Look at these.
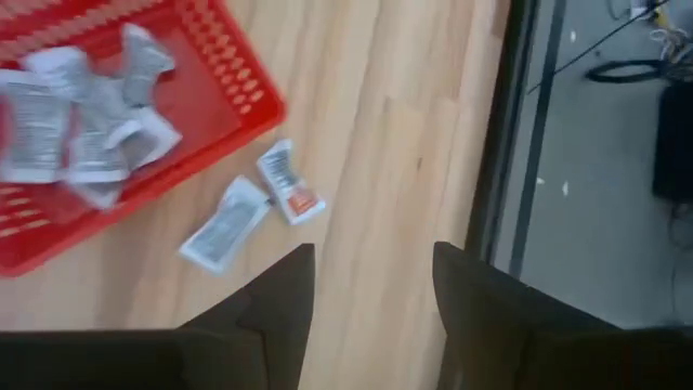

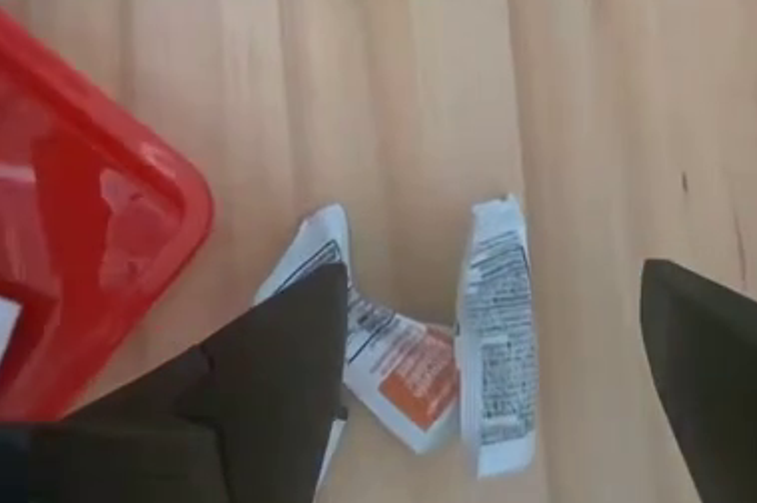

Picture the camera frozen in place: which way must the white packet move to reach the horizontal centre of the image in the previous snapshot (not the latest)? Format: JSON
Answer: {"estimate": "right"}
